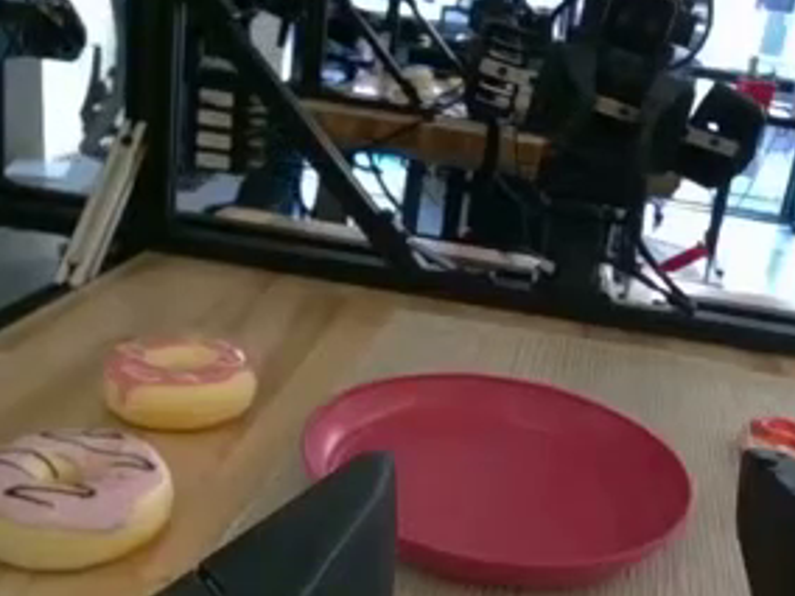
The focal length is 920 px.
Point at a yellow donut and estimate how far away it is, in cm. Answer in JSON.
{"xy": [180, 381], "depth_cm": 48.3}
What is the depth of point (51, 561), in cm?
35.6
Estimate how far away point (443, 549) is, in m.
0.378
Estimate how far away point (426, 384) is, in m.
0.536
